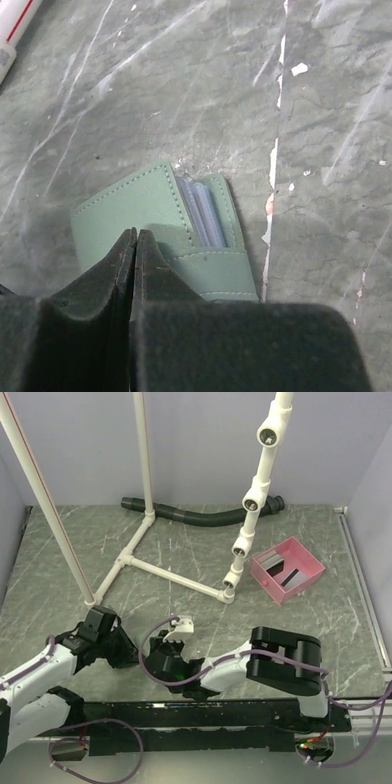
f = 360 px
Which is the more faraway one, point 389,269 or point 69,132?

Point 69,132

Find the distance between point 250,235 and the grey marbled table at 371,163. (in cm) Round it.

Roughly 6 cm

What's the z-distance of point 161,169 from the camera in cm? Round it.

Roughly 15 cm

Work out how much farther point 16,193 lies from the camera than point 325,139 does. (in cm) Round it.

Roughly 6 cm

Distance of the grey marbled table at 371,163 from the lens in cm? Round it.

Roughly 15 cm

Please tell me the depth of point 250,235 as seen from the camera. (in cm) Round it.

Roughly 16 cm

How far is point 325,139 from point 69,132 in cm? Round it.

Roughly 15 cm

